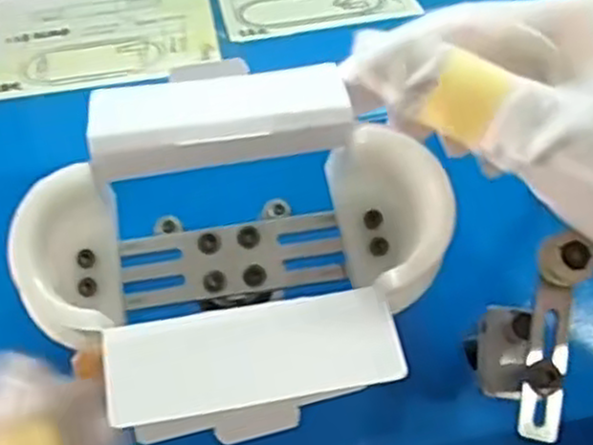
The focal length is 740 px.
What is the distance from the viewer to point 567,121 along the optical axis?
0.606ft

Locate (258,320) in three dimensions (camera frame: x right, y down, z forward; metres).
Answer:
(-0.011, 0.028, 0.216)

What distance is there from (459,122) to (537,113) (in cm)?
1.9

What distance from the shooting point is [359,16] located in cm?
40.2

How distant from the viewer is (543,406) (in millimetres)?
246

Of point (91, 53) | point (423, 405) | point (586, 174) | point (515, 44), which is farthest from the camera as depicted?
point (91, 53)

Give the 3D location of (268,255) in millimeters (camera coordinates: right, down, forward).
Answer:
(-11, 13, 279)

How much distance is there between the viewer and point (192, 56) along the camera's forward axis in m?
0.383

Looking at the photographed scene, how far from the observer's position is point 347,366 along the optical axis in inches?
8.18

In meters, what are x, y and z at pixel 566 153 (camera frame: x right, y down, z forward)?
(0.065, -0.017, 0.185)

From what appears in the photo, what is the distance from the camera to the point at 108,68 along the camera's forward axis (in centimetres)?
37.9

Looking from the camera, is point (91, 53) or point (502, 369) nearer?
point (502, 369)

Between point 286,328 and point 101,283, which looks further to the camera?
point 101,283

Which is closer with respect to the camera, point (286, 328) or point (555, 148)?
point (555, 148)

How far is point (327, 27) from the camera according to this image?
398 millimetres

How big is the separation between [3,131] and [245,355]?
7.83 inches

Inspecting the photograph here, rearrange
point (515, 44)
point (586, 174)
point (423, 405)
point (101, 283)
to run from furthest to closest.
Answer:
point (423, 405)
point (101, 283)
point (515, 44)
point (586, 174)

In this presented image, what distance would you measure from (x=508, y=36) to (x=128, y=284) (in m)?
0.154

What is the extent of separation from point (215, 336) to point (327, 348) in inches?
1.26

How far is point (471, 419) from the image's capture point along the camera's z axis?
0.305 metres

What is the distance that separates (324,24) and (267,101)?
0.593ft

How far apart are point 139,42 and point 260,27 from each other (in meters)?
0.066

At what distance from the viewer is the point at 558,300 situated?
0.255m
